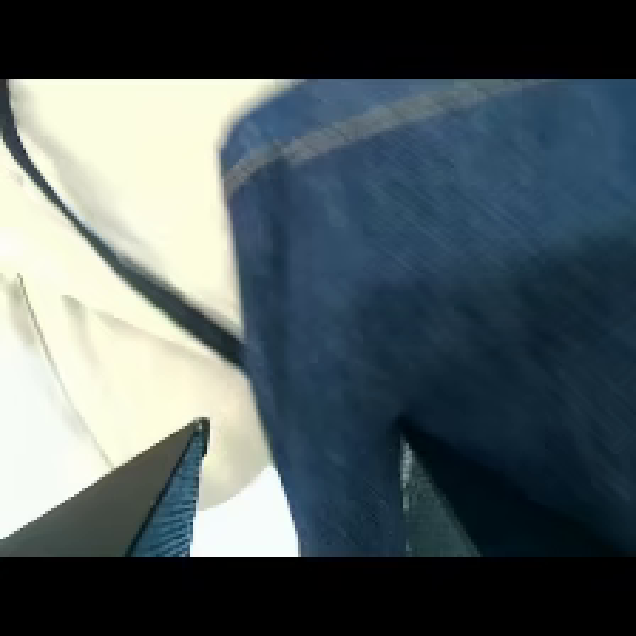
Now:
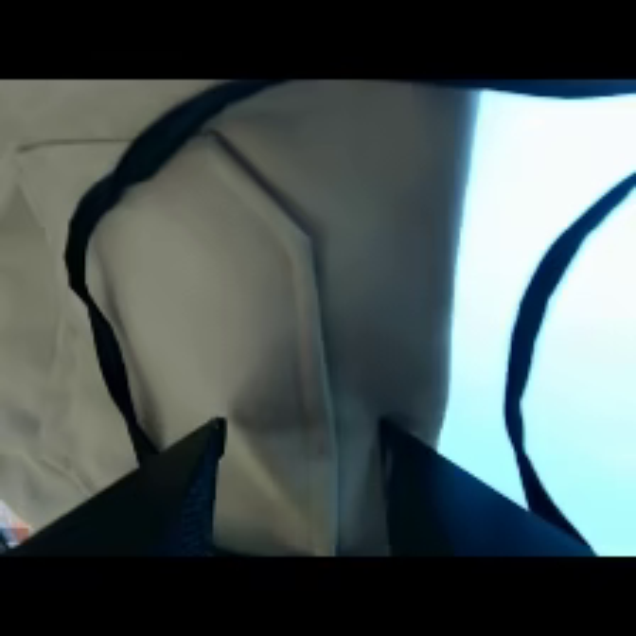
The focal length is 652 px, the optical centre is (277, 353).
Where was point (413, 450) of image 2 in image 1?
on the gripper
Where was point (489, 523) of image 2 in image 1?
on the gripper
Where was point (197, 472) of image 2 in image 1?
on the gripper
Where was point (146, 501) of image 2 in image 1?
on the gripper
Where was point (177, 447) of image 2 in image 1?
on the gripper
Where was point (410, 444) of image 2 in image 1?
on the gripper
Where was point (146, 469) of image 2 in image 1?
on the gripper
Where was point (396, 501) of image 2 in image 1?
on the gripper
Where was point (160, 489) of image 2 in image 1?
on the gripper
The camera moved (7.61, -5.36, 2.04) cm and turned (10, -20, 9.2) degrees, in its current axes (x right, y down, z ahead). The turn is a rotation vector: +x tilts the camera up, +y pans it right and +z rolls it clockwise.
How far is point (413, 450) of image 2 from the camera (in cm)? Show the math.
In image 1: it moves with the camera, so can't triangulate
Estimated depth ≈ 14.4 cm
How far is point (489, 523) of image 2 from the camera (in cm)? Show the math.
In image 1: it moves with the camera, so can't triangulate
Estimated depth ≈ 11.1 cm
